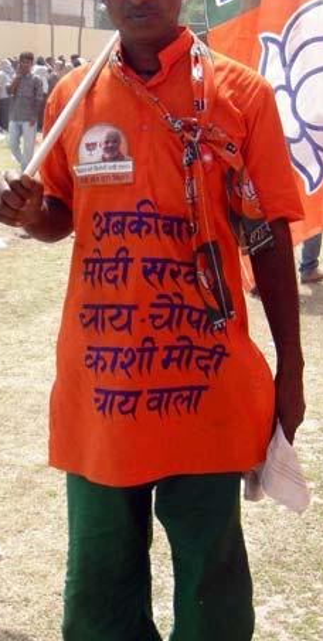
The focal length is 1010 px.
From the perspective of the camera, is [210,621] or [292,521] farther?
[292,521]

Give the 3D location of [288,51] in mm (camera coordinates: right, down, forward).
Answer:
(448, -950, 3561)

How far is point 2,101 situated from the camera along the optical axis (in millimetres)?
23516

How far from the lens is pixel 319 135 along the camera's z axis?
3.68 meters

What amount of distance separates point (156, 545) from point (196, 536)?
5.03ft

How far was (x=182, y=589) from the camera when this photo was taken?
219 centimetres

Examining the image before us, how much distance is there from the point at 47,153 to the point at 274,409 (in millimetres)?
743

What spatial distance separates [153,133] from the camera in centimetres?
202

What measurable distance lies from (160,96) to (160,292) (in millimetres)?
395

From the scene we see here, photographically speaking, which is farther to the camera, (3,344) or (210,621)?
(3,344)

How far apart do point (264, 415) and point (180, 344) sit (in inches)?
10.3

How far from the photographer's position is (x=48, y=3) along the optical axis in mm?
44850

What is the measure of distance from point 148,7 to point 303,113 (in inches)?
67.7

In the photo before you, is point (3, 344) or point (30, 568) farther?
point (3, 344)

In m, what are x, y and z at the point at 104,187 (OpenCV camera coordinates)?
(-0.12, -0.27, 2.07)

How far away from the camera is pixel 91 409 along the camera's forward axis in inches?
83.3

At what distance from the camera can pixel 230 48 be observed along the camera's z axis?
347 cm

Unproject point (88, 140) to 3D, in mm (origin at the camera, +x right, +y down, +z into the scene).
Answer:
(-151, -372, 2088)

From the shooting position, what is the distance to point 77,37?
33313mm

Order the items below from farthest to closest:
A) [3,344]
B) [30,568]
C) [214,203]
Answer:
[3,344]
[30,568]
[214,203]

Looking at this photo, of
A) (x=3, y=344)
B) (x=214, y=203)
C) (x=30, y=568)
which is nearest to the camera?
(x=214, y=203)

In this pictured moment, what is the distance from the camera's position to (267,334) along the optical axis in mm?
6351

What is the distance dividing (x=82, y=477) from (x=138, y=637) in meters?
0.41
